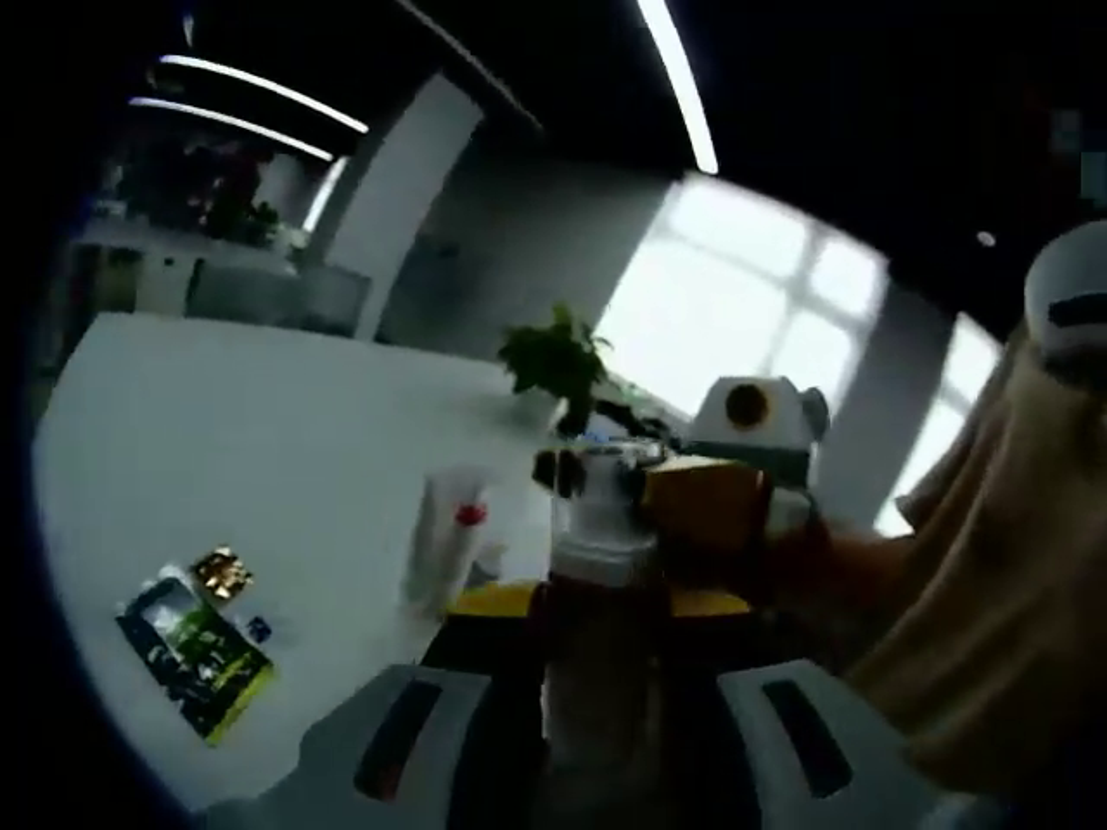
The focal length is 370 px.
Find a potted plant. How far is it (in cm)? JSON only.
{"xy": [556, 358], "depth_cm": 107.2}
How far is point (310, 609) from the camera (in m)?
0.248
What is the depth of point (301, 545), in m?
0.307
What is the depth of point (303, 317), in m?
1.387
